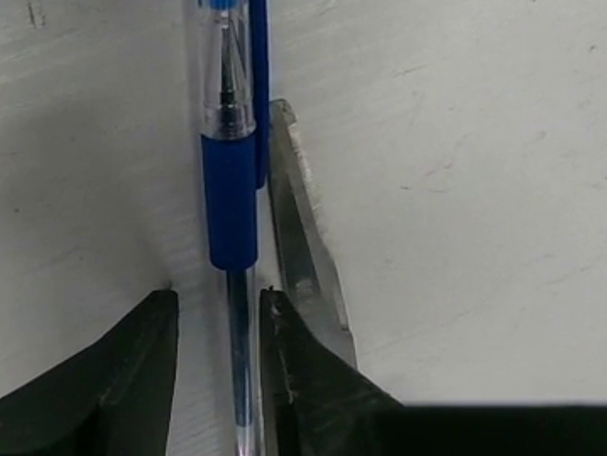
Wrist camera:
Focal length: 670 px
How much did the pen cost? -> Can't tell from the photo.
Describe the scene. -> A capped pen with a blue grip and a clear barrel lies on a scuffed, pale surface. A narrow grey metal piece lies right beside it, and the dark jaws of a gripper reach in from the bottom on either side of the pen.
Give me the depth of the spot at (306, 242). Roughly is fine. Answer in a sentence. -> I'd estimate 0.15 meters.
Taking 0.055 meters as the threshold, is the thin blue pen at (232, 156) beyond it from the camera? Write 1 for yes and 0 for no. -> 1
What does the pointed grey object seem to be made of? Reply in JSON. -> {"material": "metal"}
